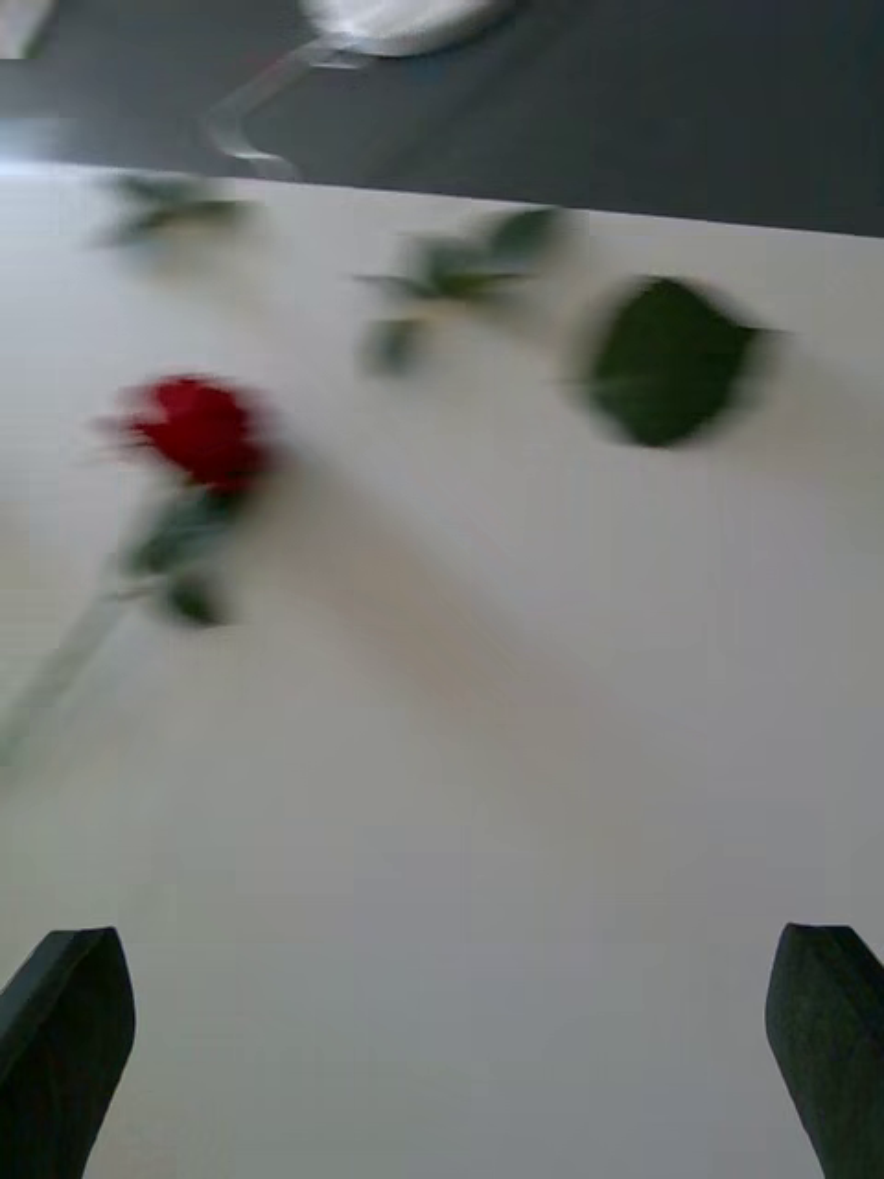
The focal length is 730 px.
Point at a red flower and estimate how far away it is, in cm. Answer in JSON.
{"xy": [212, 435], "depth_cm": 42.7}
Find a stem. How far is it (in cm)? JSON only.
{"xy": [100, 616], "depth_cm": 48.3}
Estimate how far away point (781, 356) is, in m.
0.379
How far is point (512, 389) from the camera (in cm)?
42.7
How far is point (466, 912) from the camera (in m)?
0.355
